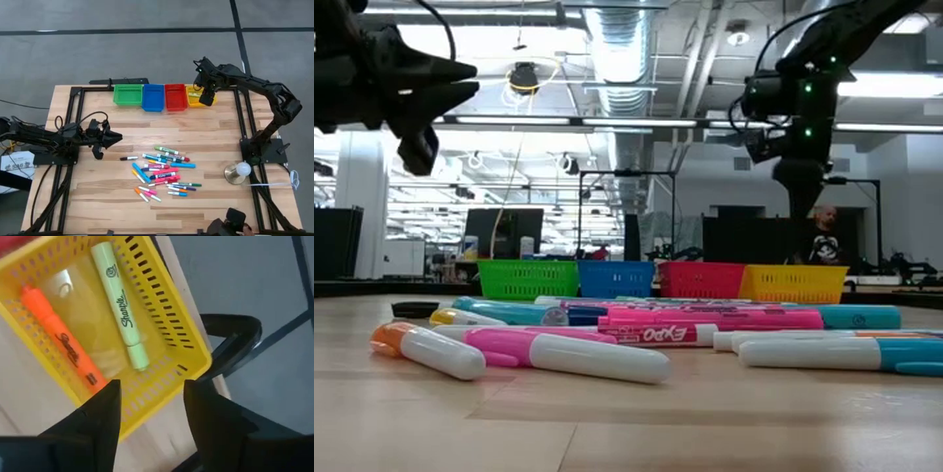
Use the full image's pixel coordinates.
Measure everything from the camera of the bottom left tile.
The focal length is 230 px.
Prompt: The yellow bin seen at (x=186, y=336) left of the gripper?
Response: no

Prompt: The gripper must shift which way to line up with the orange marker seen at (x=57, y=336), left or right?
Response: It's left for the orange marker seen at (x=57, y=336).

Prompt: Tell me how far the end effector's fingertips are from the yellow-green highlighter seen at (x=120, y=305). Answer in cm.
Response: The fingertips are 11.2 cm from the yellow-green highlighter seen at (x=120, y=305).

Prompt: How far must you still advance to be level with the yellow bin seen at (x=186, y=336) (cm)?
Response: About 9.4 cm, forward only.

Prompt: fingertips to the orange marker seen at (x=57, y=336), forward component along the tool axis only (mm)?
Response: 84 mm forward.

